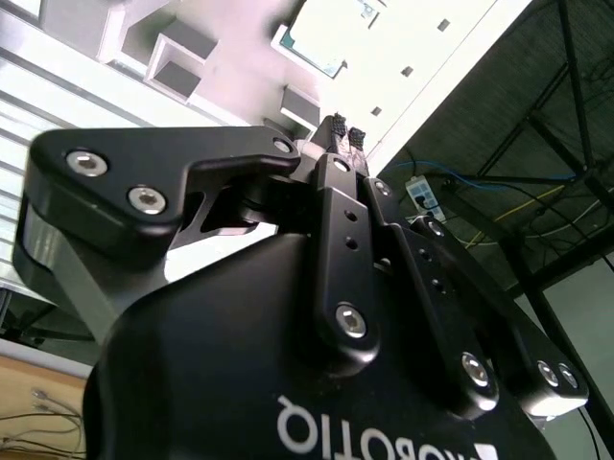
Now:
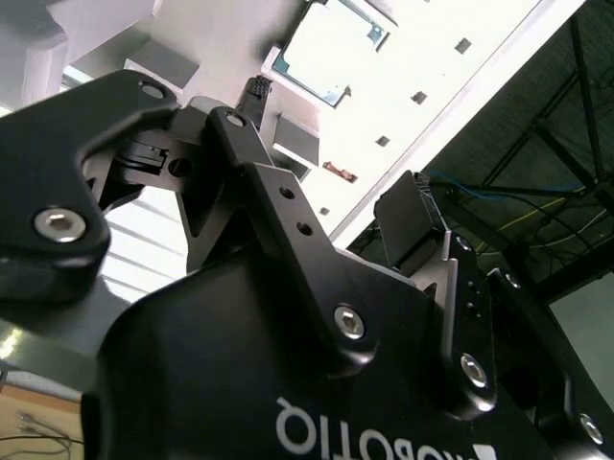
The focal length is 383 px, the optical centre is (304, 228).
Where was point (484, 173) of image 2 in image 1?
[480, 164]
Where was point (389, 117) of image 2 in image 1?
[381, 89]
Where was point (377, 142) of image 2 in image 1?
[372, 112]
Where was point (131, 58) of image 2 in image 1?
[163, 33]
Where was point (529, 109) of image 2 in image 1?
[522, 101]
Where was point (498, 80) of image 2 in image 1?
[474, 55]
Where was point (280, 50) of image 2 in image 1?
[287, 28]
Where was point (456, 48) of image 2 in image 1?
[438, 27]
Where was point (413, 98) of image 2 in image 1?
[402, 72]
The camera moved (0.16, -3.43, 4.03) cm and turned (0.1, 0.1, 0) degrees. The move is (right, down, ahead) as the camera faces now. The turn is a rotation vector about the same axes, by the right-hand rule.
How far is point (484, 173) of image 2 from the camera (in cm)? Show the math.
Match in image 1: (480, 164)
Lens distortion: small
With the camera's turn undone = (480, 164) rotated by (-0.1, -0.1, 0) degrees = (479, 165)
Parallax in y = 165 - 173 = -8 px, too small to triangulate
Depth by eye ≈ 122.3 cm
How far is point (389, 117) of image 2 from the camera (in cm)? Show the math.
Match in image 1: (381, 89)
Lens distortion: small
With the camera's turn undone = (381, 89) rotated by (-0.1, -0.1, 0) degrees = (380, 90)
Parallax in y = 90 - 117 = -27 px
Pixels from centre = 90 - 228 = -138 px
Depth = (focal length × move down - pixels from centre × move ahead) / parallax = (383 × (-3.43) - (-138) × 4.03) / (-27) = (-1313.69 - (-556.14)) / (-27) = -757.55 / (-27) = 28.1 cm
